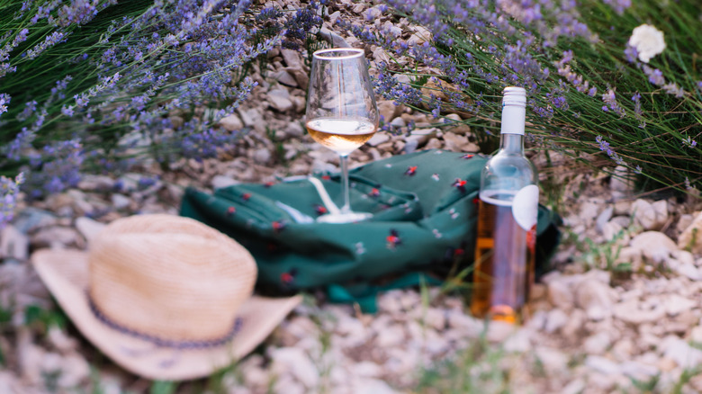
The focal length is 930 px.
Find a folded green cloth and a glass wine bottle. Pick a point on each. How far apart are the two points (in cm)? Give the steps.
Folded green cloth: pixel (364, 247), depth ~ 119.0 cm
Glass wine bottle: pixel (507, 221), depth ~ 118.0 cm
Difference across the image ~ 18.4 cm
Depth difference = 119.0 - 118.0 = 1.0 cm
Total distance = sqrt(difference across the image**2 + depth difference**2) = sqrt(18.4**2 + 1.0**2) = 18.4 cm
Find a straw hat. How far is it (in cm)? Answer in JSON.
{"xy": [163, 295], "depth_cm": 102.6}
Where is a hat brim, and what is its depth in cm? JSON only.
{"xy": [145, 352], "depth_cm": 101.8}
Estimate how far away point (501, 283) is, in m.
1.175
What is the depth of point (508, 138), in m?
1.217
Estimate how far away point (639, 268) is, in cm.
129.5
